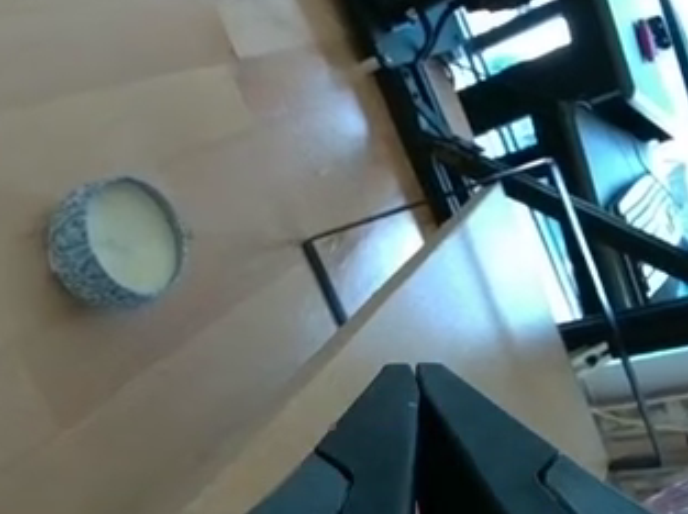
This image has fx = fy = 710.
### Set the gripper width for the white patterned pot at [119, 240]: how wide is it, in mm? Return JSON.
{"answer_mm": 65}

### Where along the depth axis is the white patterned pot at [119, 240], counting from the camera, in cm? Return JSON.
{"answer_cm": 32.9}

